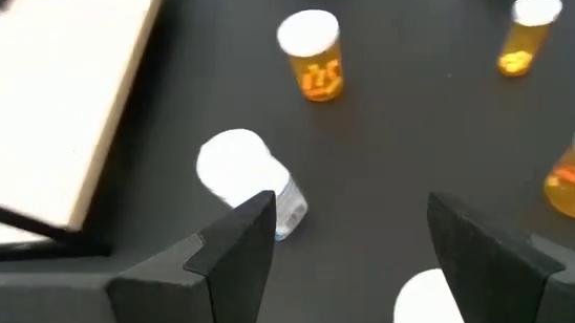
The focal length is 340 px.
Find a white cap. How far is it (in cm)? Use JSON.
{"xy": [307, 34], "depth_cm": 26.1}
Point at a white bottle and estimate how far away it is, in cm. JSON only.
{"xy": [239, 170], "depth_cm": 19.0}
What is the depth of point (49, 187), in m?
0.256
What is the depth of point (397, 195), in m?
0.252
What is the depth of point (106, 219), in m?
0.288
